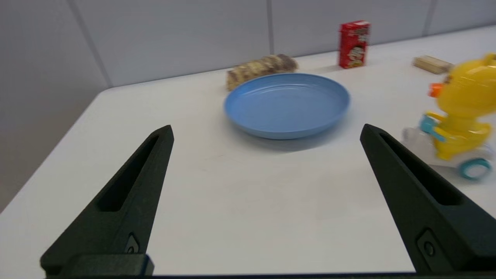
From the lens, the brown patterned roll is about 50.7 centimeters away.
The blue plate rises 2.8 centimeters from the table.
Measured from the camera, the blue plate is 41.9 centimeters away.
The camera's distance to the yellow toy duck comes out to 21.8 centimeters.
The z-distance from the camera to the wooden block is 46.2 centimeters.
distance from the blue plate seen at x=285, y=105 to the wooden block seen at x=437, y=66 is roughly 30.4 centimeters
